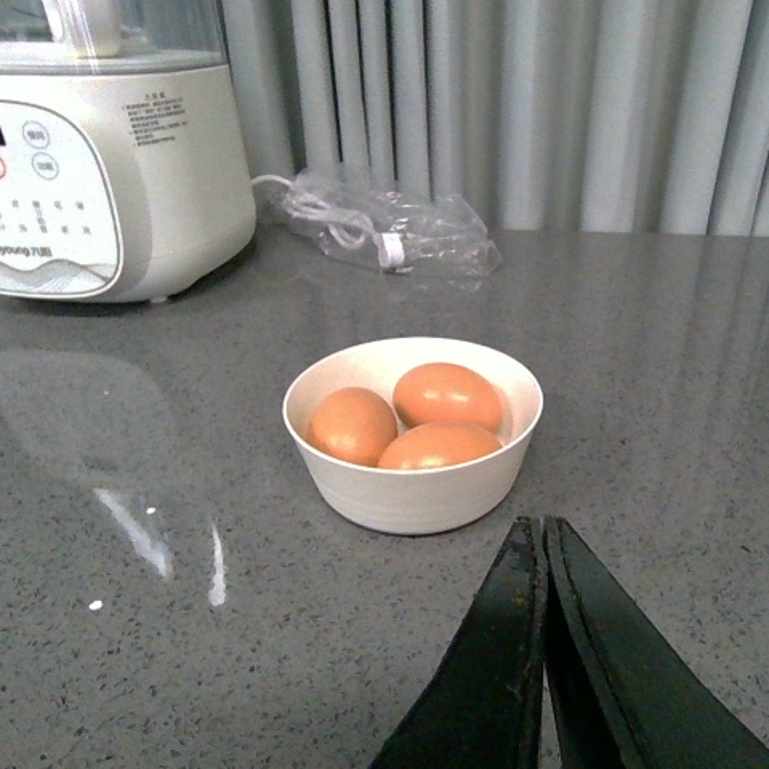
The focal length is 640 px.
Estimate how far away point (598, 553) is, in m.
0.275
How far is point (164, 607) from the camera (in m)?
0.247
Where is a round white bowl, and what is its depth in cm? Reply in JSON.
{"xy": [446, 497], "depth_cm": 26.0}
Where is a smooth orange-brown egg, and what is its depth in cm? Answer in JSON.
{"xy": [434, 391], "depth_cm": 31.9}
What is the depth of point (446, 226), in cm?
57.9
